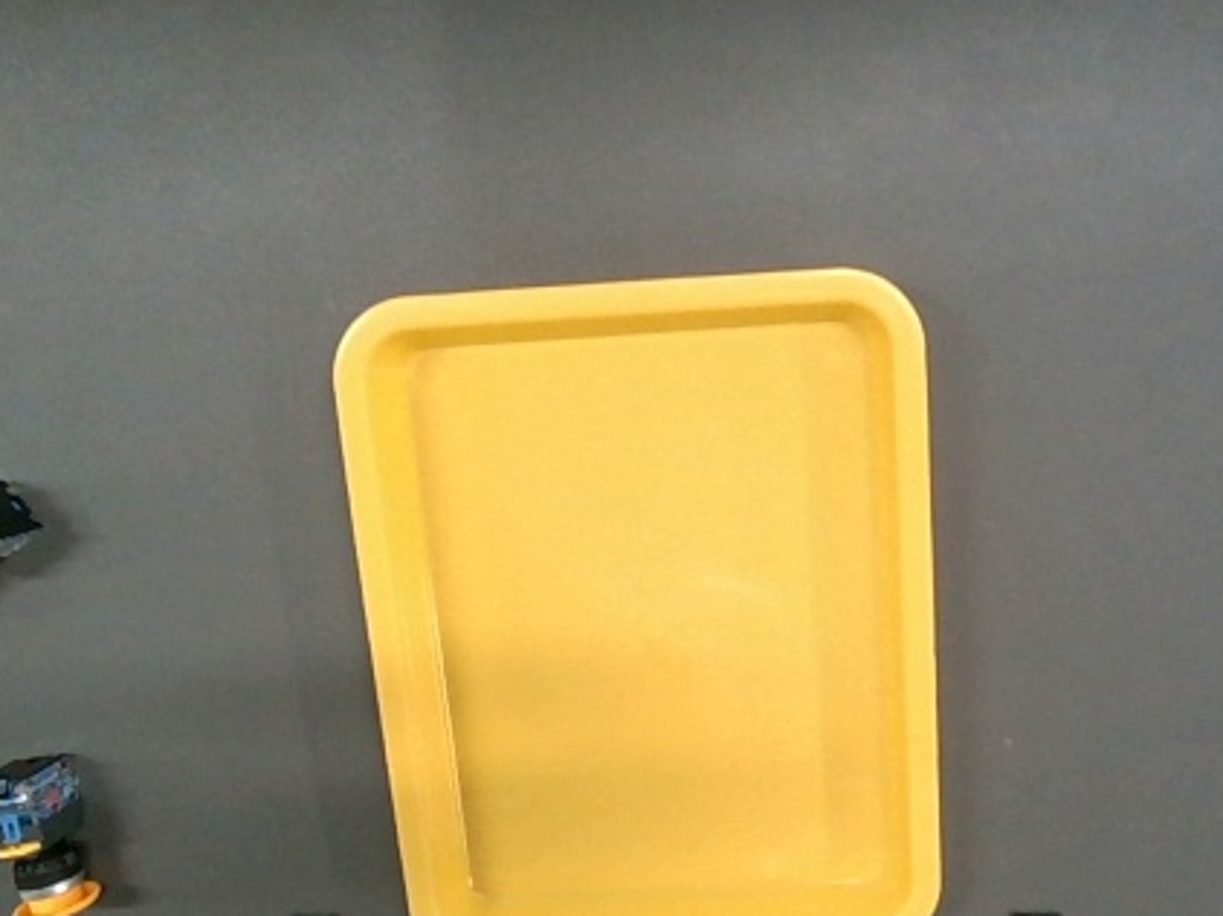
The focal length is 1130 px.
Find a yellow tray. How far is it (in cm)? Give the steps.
Pixel: (641, 497)
Edges: (372, 639), (930, 606)
Size in pixels = √((930 − 372)² + (639 − 606)²) = 559 px
Actual size ≈ 26.5 cm
Depth = focal length × actual size / size in pixels = 1130 × 26.5 / 559 = 53.6 cm
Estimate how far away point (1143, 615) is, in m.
0.55
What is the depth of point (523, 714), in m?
0.57
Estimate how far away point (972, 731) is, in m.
0.57
